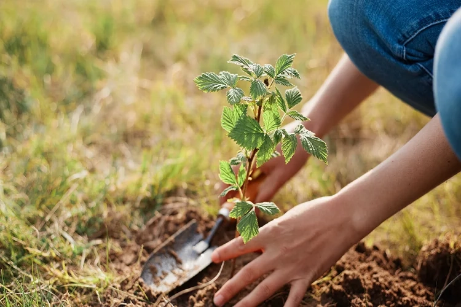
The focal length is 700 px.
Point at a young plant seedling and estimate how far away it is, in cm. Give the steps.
Position in the image: (258, 132)
Edges: (252, 237), (260, 64)
Span in pixels = sqrt((260 - 252)^2 + (237 - 64)^2) = 173 px
Real span ≈ 19.1 cm
Distance from the camera = focal length * real span / span in pixels = 700 * 19.1 / 173 = 77.3 cm
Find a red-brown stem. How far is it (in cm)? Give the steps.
Position in the image: (246, 184)
Edges: (230, 277), (260, 105)
Span in pixels = sqrt((260 - 230)^2 + (277 - 105)^2) = 175 px
Real span ≈ 20.5 cm
Distance from the camera = focal length * real span / span in pixels = 700 * 20.5 / 175 = 82.0 cm
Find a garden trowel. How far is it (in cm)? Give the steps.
Position in the image: (186, 252)
Edges: (149, 286), (263, 177)
Span in pixels = sqrt((263 - 149)^2 + (286 - 177)^2) = 158 px
Real span ≈ 21.2 cm
Distance from the camera = focal length * real span / span in pixels = 700 * 21.2 / 158 = 93.9 cm
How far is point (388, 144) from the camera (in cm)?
121.7
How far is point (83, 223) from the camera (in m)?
0.999
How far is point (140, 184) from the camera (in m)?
1.056
